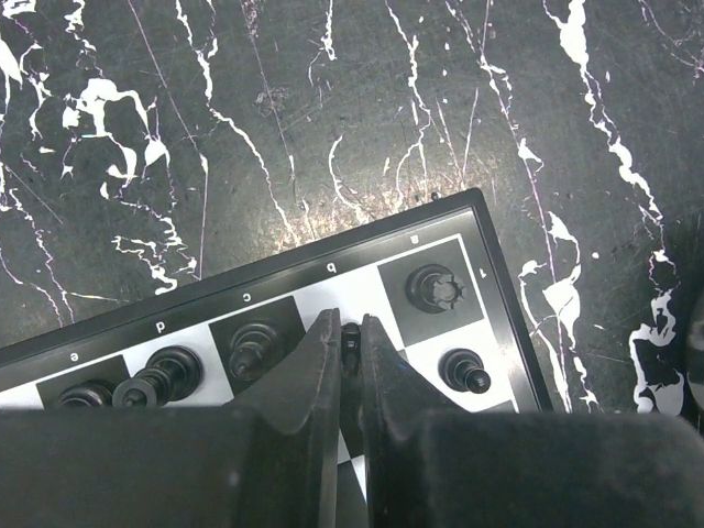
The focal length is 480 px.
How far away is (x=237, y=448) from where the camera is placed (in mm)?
41

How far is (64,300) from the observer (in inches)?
7.19

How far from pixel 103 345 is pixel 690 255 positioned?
0.762 ft

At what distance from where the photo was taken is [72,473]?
1.20 inches

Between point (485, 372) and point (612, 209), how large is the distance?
0.298ft

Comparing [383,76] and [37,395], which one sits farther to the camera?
[383,76]

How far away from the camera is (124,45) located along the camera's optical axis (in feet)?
0.604

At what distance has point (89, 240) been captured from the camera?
0.601ft

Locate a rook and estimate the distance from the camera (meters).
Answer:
(436, 289), 0.169 meters

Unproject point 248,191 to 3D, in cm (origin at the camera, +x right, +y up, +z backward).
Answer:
(-4.0, 2.8, -18.6)

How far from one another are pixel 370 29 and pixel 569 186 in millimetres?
102

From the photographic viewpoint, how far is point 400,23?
19.0cm

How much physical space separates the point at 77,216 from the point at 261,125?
0.257 feet

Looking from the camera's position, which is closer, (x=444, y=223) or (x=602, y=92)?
(x=444, y=223)

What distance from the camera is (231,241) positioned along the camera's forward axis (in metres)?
0.186

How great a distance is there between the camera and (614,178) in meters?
0.194

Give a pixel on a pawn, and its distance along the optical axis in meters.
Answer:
(462,369), 0.168 meters

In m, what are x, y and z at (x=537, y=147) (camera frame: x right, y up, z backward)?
(0.075, 0.047, -0.193)
